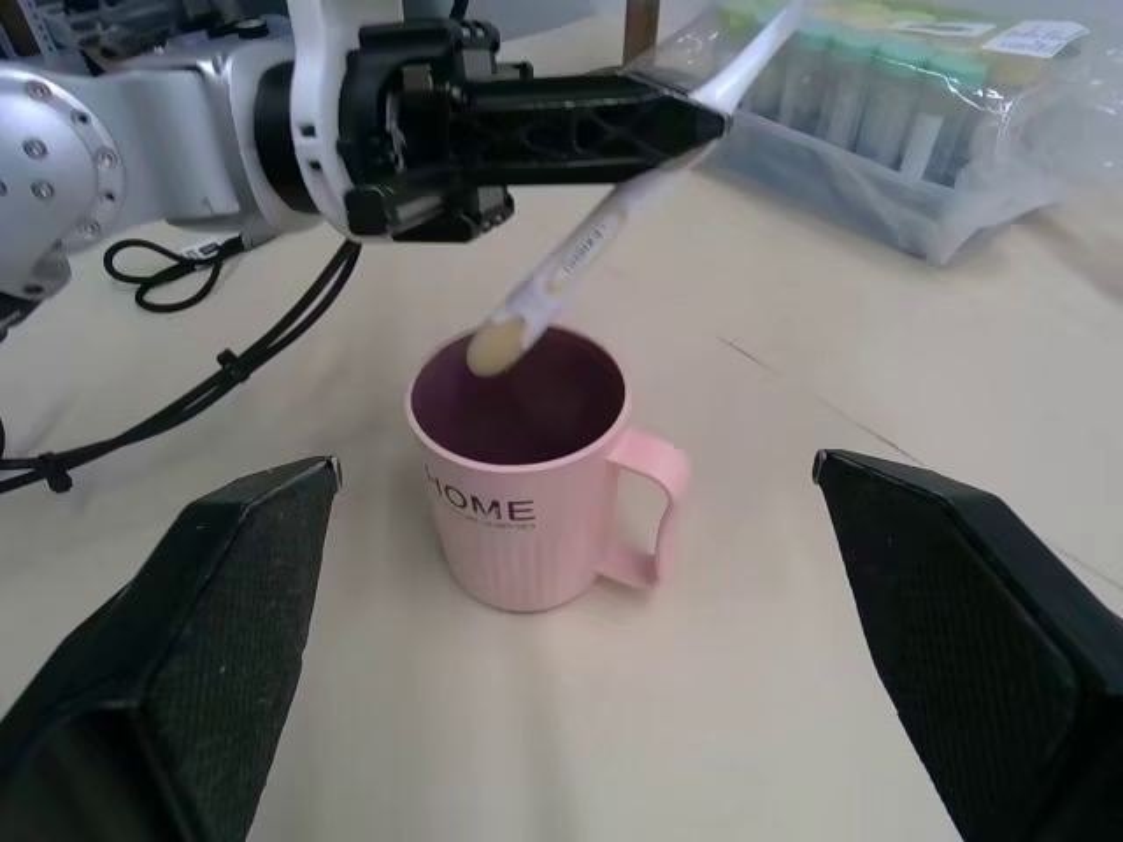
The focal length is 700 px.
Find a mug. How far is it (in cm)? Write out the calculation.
Location: (536, 544)
Endpoints: (428, 494), (651, 437)
Span in pixels = √((651 − 428)² + (494 − 437)²) = 230 px
Real span ≈ 8.3 cm
Distance from the camera = focal length × real span / span in pixels = 700 × 8.3 / 230 = 25.3 cm
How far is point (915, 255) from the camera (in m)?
0.485
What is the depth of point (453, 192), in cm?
21.1
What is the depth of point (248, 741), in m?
0.070
